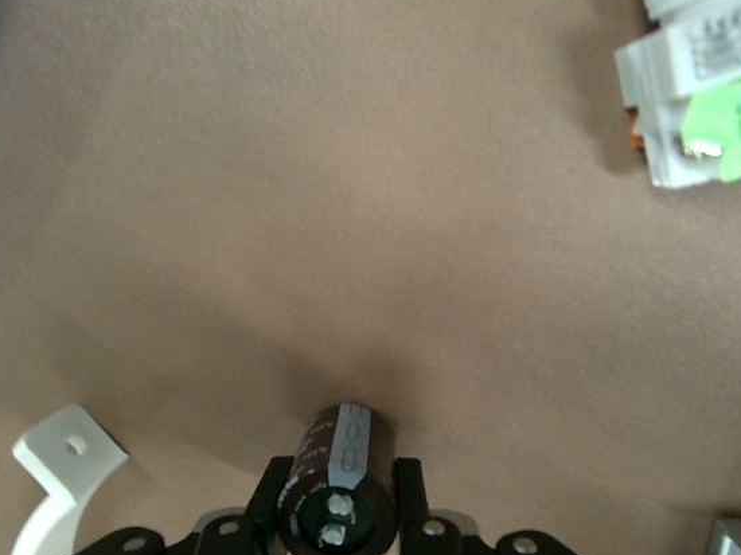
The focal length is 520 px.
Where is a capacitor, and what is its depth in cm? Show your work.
Location: (338, 499)
Edge pixels: (284, 487), (394, 487)
Size in pixels = 394 - 284 = 110 px
Physical size ≈ 2.8 cm
Distance = focal length × physical size / size in pixels = 520 × 2.8 / 110 = 13.2 cm
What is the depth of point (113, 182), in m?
0.147
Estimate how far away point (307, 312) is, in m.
0.156
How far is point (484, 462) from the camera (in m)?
0.168
